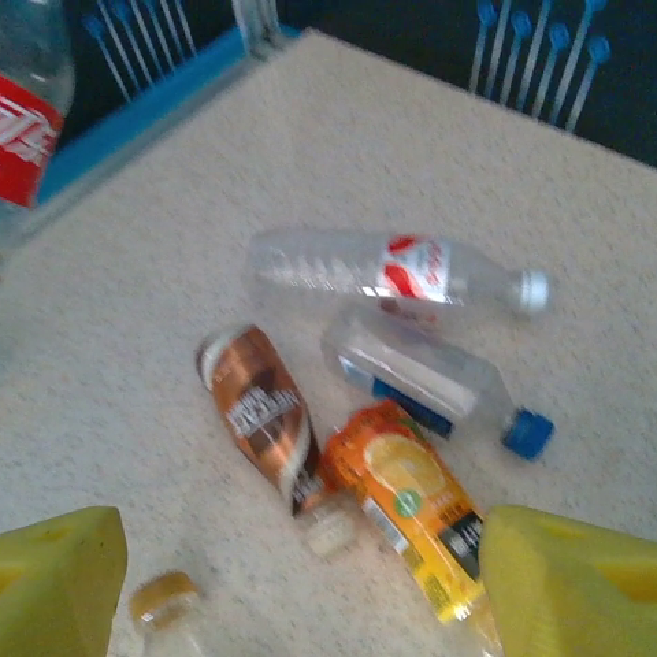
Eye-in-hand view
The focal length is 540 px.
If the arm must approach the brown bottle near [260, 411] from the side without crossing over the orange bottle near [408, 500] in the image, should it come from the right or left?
left

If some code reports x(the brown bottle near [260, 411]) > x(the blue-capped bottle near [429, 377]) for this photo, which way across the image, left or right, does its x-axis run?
left

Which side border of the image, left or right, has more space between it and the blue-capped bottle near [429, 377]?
left

